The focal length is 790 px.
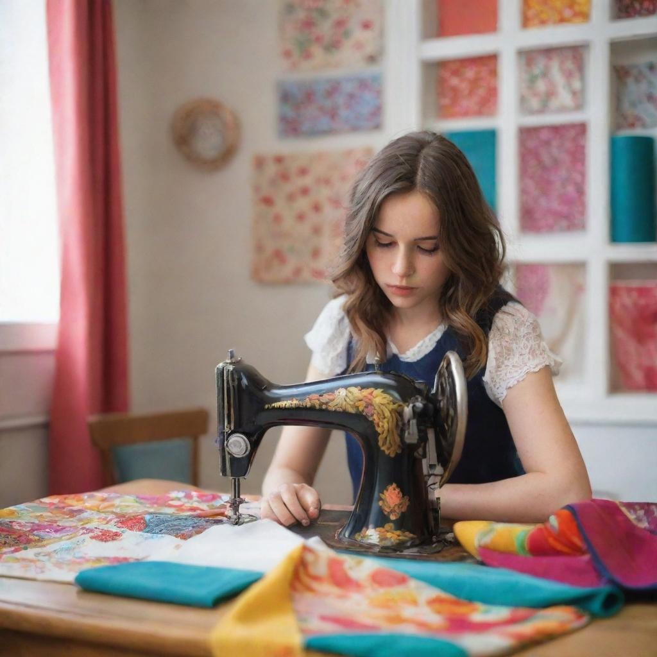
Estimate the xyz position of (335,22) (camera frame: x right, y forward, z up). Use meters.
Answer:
(0.03, 3.32, 1.30)

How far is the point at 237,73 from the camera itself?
3471mm

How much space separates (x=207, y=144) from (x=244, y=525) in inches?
101

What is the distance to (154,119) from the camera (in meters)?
3.56

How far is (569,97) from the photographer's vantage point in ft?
9.77

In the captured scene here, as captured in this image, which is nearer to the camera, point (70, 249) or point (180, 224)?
point (70, 249)

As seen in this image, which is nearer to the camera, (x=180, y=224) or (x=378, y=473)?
(x=378, y=473)

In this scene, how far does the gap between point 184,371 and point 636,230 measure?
6.49ft

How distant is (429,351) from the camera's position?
5.56 ft

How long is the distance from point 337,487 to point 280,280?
0.92 metres

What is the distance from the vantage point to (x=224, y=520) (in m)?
1.36

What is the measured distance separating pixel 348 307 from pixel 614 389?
65.6 inches

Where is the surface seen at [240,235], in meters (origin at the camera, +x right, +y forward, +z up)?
(-0.39, 3.48, 0.41)

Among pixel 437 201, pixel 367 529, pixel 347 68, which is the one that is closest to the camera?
pixel 367 529

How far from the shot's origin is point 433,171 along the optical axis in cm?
150

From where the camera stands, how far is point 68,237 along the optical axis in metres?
2.78

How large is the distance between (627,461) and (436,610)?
2.19 metres

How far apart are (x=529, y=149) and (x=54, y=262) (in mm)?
1846

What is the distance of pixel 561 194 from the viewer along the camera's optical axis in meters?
3.00

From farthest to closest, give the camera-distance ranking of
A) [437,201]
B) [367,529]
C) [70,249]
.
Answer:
1. [70,249]
2. [437,201]
3. [367,529]

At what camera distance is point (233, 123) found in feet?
11.3

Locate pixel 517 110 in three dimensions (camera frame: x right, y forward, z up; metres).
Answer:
(0.73, 3.02, 0.84)

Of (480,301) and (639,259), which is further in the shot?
(639,259)
